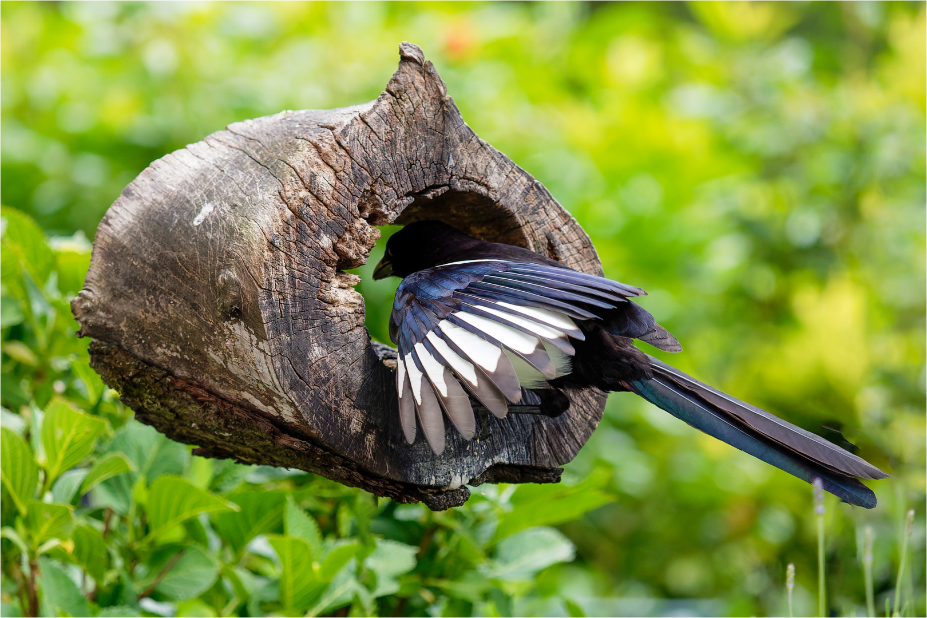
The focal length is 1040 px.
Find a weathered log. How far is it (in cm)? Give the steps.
Pixel: (288, 302)
Opposite edges: (87, 287), (599, 272)
Span in the image = √((599 − 87)² + (287 − 272)²) = 512 px
Real span ≈ 40.0 cm
Distance from the camera = focal length × real span ÷ span in the image = 1040 × 40.0 ÷ 512 = 81.2 cm
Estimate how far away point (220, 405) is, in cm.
81.3
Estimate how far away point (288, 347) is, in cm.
76.8
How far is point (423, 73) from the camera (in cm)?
85.0
